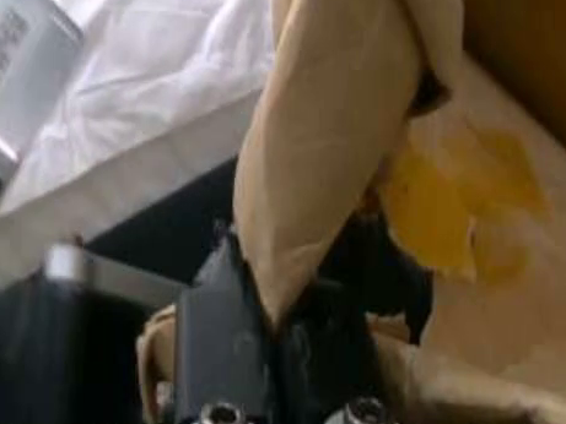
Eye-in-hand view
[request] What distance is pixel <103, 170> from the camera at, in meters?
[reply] Around 0.61 meters.
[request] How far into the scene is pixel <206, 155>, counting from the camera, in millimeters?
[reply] Depth: 673 millimeters.
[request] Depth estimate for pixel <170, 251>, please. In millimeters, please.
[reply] Around 658 millimeters.
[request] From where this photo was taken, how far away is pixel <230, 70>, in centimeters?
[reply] The camera is 66 centimeters from pixel <230, 70>.
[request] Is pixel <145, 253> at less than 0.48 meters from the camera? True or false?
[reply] False
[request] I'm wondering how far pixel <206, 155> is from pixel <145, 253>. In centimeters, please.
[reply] I get 11 centimeters.
